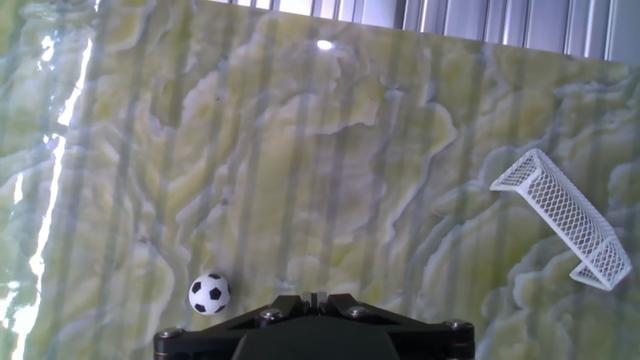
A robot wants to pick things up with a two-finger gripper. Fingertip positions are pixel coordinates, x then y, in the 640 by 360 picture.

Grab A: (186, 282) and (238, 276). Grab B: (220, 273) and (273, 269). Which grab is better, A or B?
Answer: A

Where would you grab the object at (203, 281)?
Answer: [[193, 267], [234, 313]]

